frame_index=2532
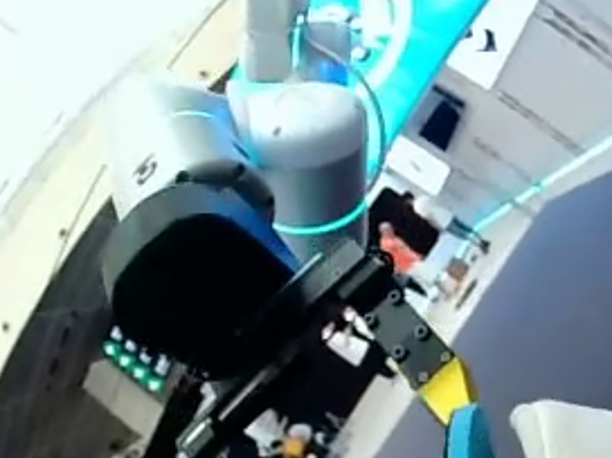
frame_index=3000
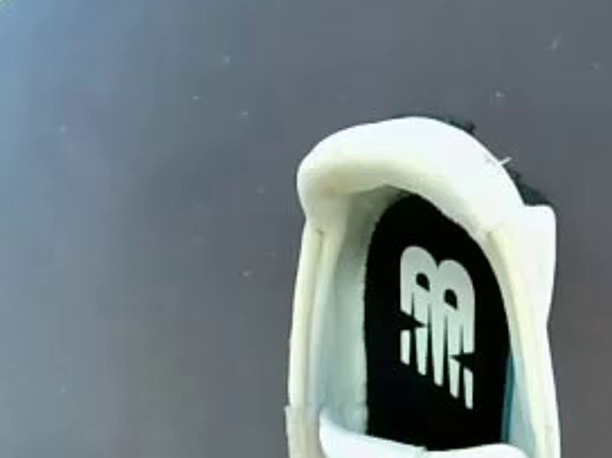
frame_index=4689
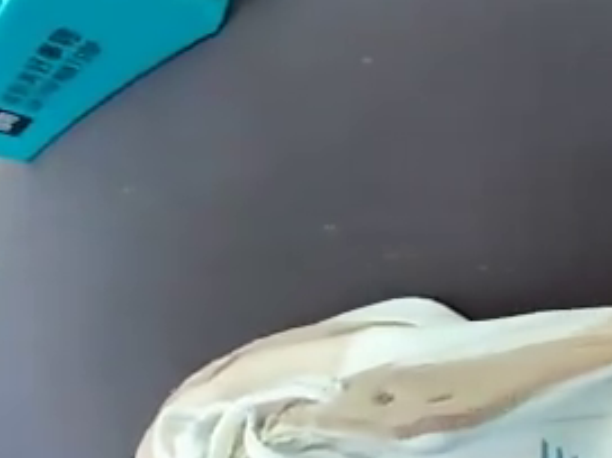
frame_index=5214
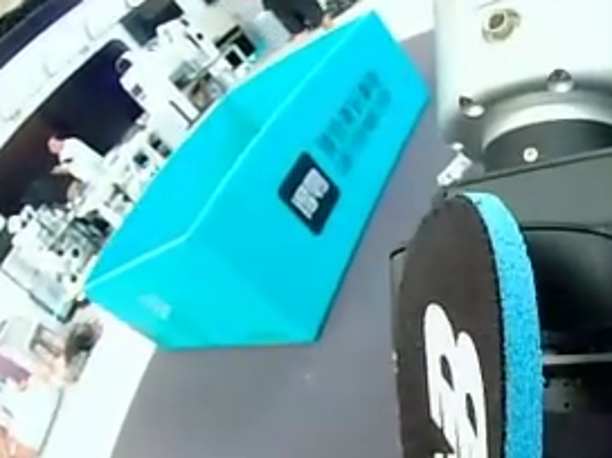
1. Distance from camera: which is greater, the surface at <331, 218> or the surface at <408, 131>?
Of the pair the surface at <331, 218> and the surface at <408, 131>, the one farther out is the surface at <408, 131>.
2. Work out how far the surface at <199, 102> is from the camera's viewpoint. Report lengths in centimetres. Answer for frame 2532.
The surface at <199, 102> has a depth from the camera of 34.2 cm.
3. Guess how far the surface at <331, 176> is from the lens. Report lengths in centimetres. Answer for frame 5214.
Relative to the camera, the surface at <331, 176> sits at a depth of 43.0 cm.
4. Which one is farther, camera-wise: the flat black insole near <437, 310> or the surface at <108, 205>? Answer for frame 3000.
As for the flat black insole near <437, 310> and the surface at <108, 205>, the farther away is the surface at <108, 205>.
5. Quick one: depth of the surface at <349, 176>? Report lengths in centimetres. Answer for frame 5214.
The surface at <349, 176> appears at a camera distance of 44.7 cm.
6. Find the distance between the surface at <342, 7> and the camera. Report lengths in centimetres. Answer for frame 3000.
The camera's distance to the surface at <342, 7> comes out to 25.5 cm.
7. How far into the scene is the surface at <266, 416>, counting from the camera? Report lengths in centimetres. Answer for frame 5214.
The surface at <266, 416> sits 36.6 cm from the camera.
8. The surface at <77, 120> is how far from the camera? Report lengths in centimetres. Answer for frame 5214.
Measured from the camera, the surface at <77, 120> is 551.1 cm away.
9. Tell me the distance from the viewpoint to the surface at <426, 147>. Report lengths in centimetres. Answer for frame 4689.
From where the picture was taken, the surface at <426, 147> is about 19.4 cm away.
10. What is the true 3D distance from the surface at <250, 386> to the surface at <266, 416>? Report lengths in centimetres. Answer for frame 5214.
The surface at <266, 416> lies at a distance from the surface at <250, 386> of about 4.6 cm.
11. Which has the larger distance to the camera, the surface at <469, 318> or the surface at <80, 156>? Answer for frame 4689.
Measured from the camera, the farther of the surface at <469, 318> and the surface at <80, 156> is the surface at <80, 156>.
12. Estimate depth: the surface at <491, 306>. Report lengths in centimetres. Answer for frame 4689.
Judging by eye, the surface at <491, 306> is 16.4 cm from the camera.
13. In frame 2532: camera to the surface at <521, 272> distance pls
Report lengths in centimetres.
Seen from the camera, the surface at <521, 272> lies at a depth of 72.8 cm.
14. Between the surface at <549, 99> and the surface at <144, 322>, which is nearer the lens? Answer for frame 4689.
Between the surface at <144, 322> and the surface at <549, 99>, the one more in the foreground is the surface at <549, 99>.
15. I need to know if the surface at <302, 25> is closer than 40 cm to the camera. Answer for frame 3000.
yes
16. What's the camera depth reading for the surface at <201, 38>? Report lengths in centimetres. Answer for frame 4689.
The surface at <201, 38> is at a depth of 31.6 cm.
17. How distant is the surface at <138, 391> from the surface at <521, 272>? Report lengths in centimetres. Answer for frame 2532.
distance from the surface at <521, 272> to the surface at <138, 391> is roughly 712.0 cm
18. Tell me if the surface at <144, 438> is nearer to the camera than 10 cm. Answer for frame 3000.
no
